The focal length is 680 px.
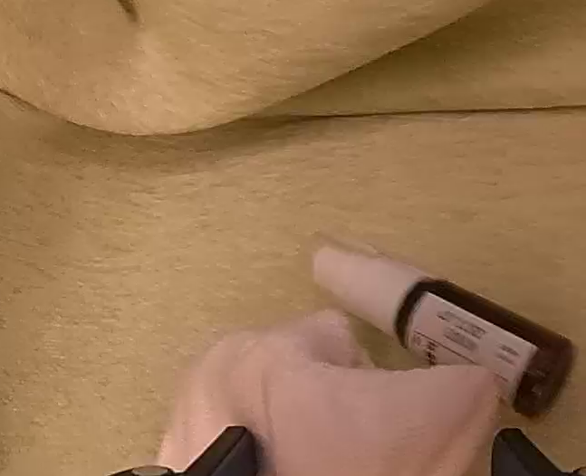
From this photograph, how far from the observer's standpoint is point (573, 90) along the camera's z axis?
7.92 inches

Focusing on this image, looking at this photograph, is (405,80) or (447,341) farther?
(405,80)

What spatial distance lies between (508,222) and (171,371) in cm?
11.4

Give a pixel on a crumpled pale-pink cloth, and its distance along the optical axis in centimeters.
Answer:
[355, 446], 13.4 centimeters

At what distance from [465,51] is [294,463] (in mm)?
143

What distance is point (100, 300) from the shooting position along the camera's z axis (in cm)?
23.2

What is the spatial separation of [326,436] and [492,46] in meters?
0.14

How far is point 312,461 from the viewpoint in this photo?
136 millimetres

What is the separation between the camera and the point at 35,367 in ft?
0.74

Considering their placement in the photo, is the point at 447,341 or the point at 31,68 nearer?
the point at 447,341

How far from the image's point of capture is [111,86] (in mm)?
233

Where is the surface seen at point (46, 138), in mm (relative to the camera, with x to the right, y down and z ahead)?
(-99, -41, 254)

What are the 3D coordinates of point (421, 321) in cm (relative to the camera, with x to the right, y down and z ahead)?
(3.3, 2.1, 16.9)

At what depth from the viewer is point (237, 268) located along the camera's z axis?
0.22 m

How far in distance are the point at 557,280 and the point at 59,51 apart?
182mm

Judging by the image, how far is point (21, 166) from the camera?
25.1 centimetres

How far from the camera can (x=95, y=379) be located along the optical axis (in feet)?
0.71
